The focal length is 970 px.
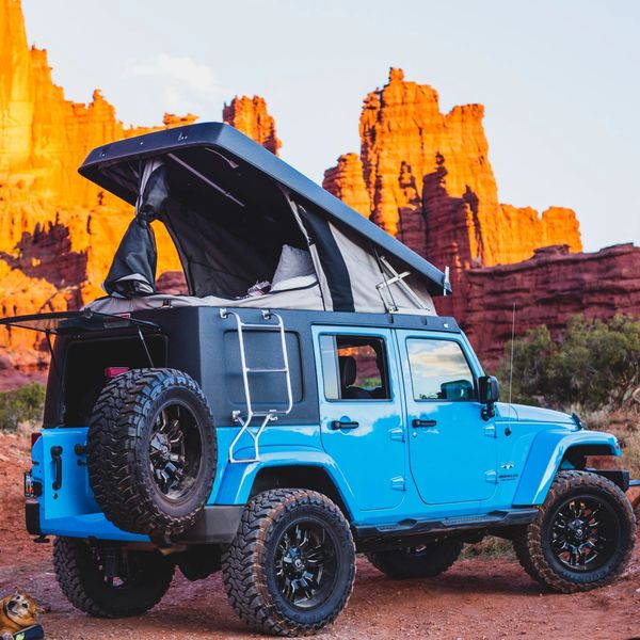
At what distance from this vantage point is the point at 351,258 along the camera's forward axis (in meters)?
7.33

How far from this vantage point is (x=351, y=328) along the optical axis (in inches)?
276

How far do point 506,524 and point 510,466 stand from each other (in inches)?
18.0

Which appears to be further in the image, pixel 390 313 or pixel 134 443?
pixel 390 313

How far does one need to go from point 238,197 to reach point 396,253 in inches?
52.9

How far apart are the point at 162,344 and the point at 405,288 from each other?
2.24 metres

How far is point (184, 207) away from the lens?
805 cm

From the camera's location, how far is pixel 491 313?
2296 inches

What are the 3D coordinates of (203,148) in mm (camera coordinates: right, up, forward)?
(-834, 1223, 6906)

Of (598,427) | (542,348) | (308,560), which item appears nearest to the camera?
(308,560)

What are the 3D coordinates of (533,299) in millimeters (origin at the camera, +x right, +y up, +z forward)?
(12208, 1187, 55188)

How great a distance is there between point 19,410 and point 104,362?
26162mm

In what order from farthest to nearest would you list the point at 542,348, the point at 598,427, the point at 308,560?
1. the point at 542,348
2. the point at 598,427
3. the point at 308,560

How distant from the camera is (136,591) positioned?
725cm

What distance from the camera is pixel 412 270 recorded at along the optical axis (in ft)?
25.6

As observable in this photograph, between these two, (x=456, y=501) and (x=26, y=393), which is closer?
(x=456, y=501)

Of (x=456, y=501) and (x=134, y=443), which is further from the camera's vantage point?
(x=456, y=501)

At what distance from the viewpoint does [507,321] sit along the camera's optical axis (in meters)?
56.8

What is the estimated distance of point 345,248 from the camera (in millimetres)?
7336

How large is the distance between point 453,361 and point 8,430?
1899 cm

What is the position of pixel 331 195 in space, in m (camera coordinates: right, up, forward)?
(0.09, 0.96, 7.49)

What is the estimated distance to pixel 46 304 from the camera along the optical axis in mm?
71188

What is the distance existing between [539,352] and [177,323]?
28085 mm
